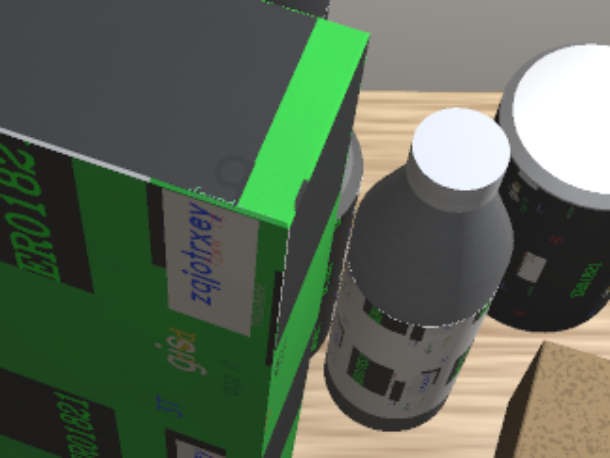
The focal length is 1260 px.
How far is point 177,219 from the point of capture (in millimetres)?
270

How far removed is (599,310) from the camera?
55.3 cm

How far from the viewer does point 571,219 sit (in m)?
0.47

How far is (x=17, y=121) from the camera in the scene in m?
0.27

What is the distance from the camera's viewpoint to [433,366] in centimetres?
47.1

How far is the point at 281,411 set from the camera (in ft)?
1.28

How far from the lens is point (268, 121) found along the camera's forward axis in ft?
0.89

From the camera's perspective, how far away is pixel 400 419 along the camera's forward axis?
51.4 cm
